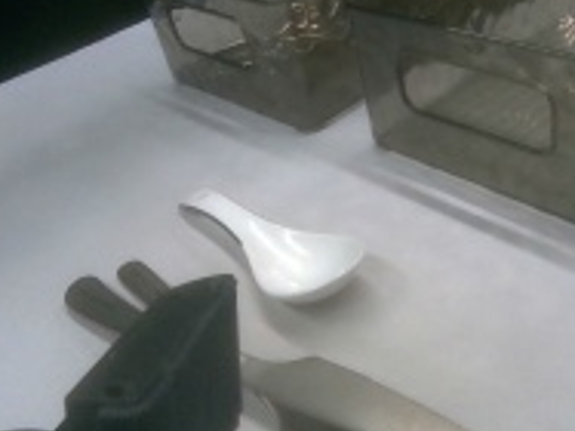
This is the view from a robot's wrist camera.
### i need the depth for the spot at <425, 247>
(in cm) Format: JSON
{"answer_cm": 28.5}

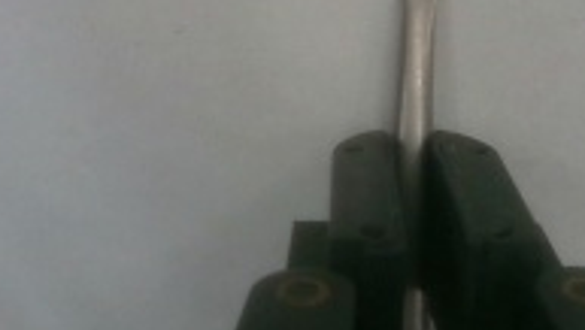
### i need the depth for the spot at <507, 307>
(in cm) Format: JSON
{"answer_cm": 7.3}

